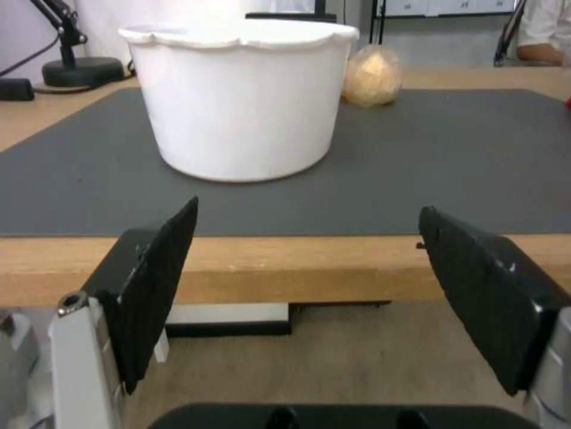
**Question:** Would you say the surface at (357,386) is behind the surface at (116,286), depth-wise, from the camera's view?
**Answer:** Yes.

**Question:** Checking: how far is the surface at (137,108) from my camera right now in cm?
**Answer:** 45.2 cm.

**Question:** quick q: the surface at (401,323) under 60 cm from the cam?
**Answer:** No.

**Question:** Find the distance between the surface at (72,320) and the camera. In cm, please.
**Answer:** 6.9 cm.

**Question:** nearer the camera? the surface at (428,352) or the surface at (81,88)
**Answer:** The surface at (81,88).

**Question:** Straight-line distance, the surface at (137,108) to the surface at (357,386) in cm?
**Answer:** 91.3 cm.

